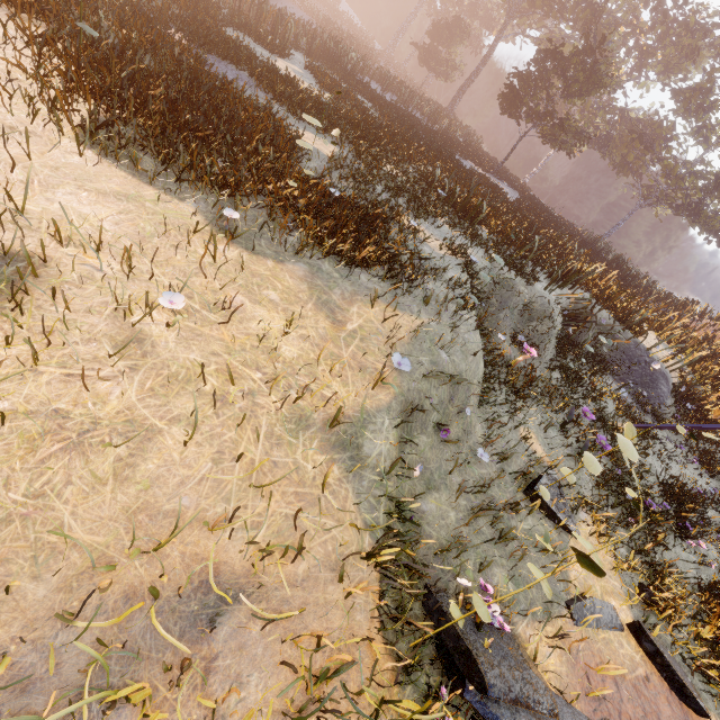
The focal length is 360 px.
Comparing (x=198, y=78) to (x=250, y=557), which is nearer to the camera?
(x=250, y=557)

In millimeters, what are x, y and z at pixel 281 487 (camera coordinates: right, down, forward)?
(-620, 1013, 2855)

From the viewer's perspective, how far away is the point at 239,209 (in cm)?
507

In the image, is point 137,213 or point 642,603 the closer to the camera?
point 137,213

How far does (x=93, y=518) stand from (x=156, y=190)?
390cm

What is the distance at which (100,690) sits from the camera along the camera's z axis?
71.3 inches

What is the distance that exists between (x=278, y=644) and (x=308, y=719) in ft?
1.44

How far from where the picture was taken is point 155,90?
5.56m

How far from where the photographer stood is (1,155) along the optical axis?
3.65 metres

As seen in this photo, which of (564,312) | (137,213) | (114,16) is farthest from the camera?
(564,312)

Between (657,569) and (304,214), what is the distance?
830cm

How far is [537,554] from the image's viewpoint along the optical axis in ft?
16.7

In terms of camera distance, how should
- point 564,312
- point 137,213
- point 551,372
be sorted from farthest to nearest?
1. point 564,312
2. point 551,372
3. point 137,213

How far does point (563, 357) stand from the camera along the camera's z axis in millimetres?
10266

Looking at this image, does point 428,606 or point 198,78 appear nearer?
point 428,606

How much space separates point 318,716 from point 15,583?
1.86 m

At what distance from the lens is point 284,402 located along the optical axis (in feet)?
10.00

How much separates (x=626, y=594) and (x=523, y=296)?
7.05 meters

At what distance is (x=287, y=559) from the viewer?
259 cm

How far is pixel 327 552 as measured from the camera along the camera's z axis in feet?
8.98

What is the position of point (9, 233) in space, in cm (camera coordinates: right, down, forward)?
(-310, -112, 318)

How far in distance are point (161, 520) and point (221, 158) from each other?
207 inches

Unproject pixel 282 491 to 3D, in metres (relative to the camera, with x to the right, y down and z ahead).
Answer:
(-0.61, 1.04, 2.84)
